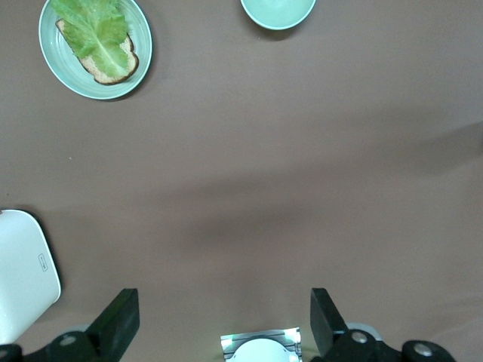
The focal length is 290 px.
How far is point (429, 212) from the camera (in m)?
0.647
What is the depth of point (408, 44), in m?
0.560
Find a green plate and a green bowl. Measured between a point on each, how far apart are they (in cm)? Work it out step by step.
Green plate: pixel (63, 62), depth ≈ 53.9 cm
Green bowl: pixel (272, 14), depth ≈ 52.5 cm
Difference in the image plane ≈ 39.7 cm
Depth difference = 53.9 - 52.5 = 1.4 cm
Distance = √(difference in the image plane² + depth difference²) = √(39.7² + 1.4²) = 39.7 cm
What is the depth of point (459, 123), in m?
0.599
